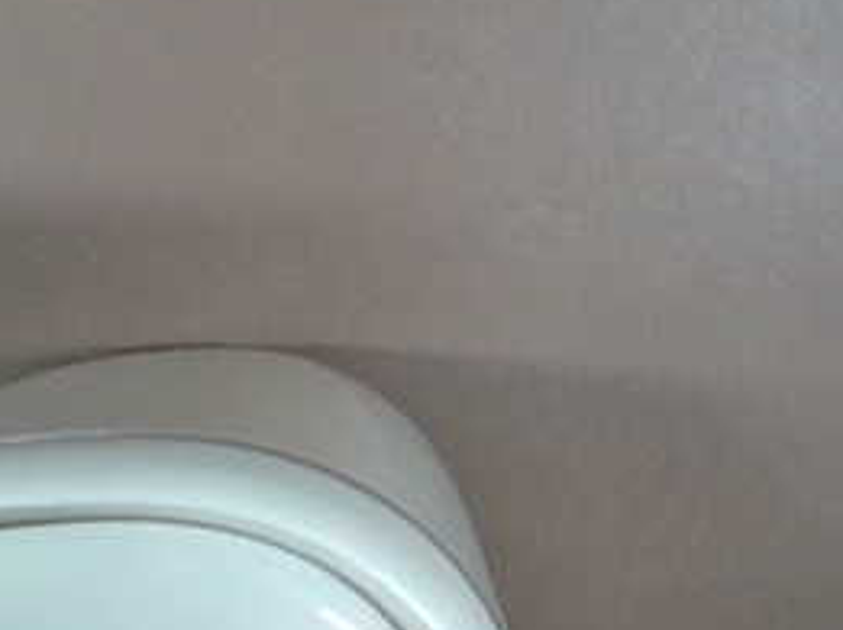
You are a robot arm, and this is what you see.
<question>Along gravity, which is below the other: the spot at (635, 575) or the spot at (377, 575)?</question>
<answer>spot at (635, 575)</answer>
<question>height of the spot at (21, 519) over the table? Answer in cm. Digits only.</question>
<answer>12.6</answer>
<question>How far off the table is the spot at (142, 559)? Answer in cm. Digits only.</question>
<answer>12.9</answer>
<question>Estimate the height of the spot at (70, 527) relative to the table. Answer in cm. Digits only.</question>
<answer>12.9</answer>
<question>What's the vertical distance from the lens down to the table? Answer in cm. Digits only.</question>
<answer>27.7</answer>
